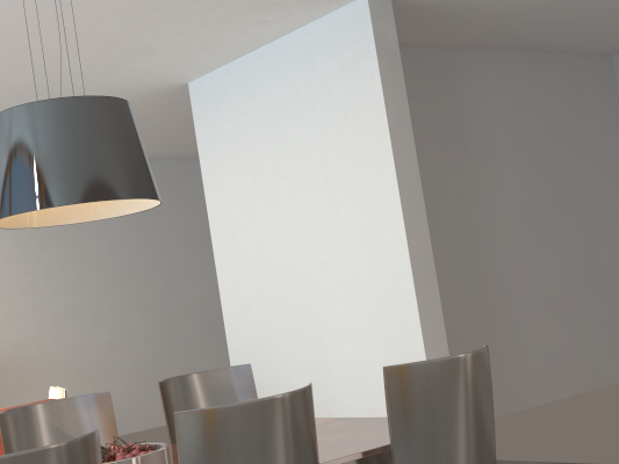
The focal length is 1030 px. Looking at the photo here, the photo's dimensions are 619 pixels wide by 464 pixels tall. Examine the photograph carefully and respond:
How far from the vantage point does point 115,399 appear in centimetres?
1159

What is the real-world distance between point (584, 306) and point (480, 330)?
1.44m

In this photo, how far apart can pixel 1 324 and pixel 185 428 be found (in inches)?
343

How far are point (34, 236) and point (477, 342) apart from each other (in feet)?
17.2

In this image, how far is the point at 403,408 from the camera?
3.19 m

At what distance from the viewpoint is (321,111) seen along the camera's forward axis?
7337mm

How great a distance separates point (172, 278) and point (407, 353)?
5.90 meters

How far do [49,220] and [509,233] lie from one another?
604 cm

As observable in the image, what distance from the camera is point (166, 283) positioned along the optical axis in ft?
40.1

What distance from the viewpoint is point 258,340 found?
320 inches

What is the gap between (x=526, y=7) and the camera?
26.0 feet

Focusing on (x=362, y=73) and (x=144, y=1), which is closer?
(x=144, y=1)

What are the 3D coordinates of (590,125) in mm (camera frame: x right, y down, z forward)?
(2695, -1019, 10016)

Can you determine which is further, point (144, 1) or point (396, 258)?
point (396, 258)

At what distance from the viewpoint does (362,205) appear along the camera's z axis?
7.08m

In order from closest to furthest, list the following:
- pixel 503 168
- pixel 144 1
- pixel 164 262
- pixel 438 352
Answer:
1. pixel 144 1
2. pixel 438 352
3. pixel 503 168
4. pixel 164 262

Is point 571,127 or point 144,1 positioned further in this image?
point 571,127

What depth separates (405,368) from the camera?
10.5 ft

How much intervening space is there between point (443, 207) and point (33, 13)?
12.6 feet

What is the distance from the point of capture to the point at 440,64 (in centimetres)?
881

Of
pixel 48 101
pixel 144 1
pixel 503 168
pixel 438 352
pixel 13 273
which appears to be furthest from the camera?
pixel 13 273

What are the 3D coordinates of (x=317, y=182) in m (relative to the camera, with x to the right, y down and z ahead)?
(0.06, -0.36, 7.43)

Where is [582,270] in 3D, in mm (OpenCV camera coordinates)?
(2513, 360, 9600)
